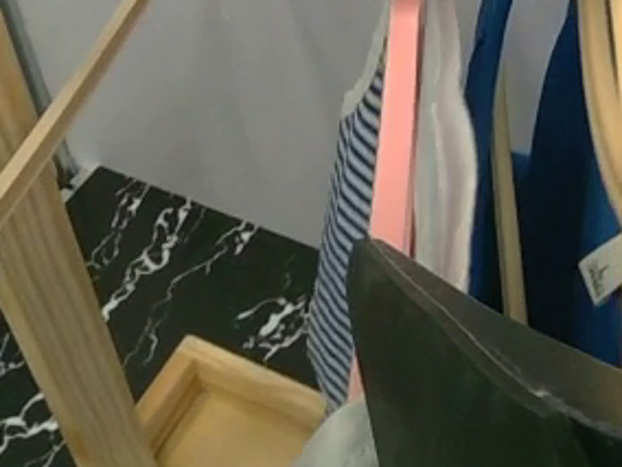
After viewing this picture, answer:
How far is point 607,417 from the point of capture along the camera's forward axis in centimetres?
7.8

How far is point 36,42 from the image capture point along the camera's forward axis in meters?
0.747

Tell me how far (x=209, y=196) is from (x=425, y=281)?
684 mm

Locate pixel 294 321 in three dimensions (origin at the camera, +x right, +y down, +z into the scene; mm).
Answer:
(-15, 71, 720)

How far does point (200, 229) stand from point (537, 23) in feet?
1.266

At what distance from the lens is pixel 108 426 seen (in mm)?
513

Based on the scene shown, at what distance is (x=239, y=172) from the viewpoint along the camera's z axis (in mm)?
746

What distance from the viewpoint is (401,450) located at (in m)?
0.122

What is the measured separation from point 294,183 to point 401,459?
601mm

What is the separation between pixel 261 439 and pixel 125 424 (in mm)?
138

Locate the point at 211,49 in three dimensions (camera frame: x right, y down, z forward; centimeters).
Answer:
(-7.6, -14.1, 64.6)

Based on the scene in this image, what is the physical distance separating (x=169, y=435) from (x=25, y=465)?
0.115 m

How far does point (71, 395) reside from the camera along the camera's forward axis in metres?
0.463

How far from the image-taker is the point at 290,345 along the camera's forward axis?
2.312ft

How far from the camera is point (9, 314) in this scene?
16.01 inches

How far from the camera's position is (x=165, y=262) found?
2.508 feet

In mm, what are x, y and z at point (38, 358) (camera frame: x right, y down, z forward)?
(-139, 64, 431)
